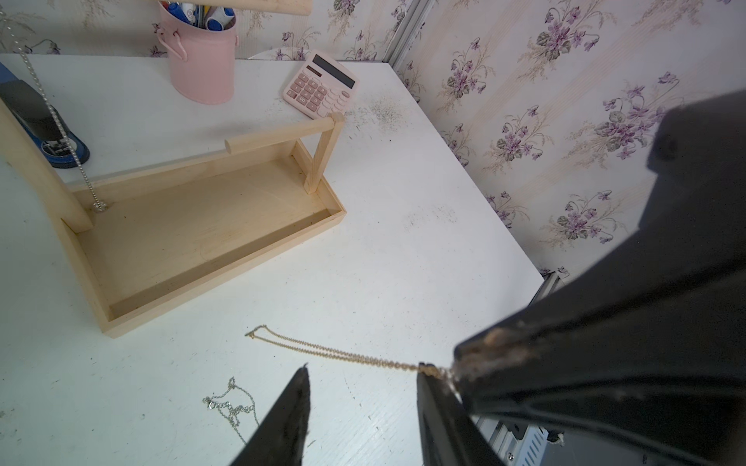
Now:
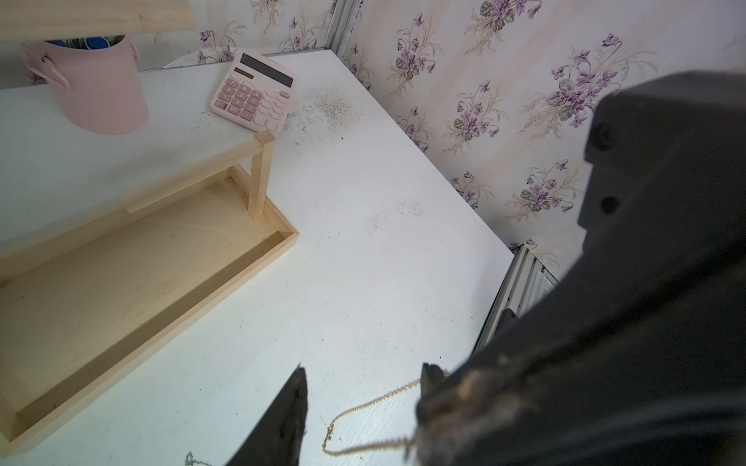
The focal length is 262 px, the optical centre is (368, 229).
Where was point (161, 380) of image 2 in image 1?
[217, 310]
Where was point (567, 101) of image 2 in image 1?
[616, 133]
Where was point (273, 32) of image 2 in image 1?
[341, 41]
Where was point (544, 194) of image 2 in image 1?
[582, 222]
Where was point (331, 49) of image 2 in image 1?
[388, 63]
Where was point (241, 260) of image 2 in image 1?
[293, 226]
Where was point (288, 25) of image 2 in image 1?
[355, 37]
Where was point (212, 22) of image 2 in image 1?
[294, 25]
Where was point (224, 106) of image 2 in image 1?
[294, 96]
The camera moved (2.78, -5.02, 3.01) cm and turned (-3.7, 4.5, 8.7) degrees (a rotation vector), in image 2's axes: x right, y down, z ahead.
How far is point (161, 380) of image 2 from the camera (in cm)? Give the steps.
Match in image 1: (217, 310)
Lens distortion: small, but non-square pixels can throw off triangulation
Depth by eye ≈ 27.7 cm
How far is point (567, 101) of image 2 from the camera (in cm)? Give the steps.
Match in image 1: (616, 133)
Lens distortion: small, but non-square pixels can throw off triangulation
Depth by eye ≈ 51.8 cm
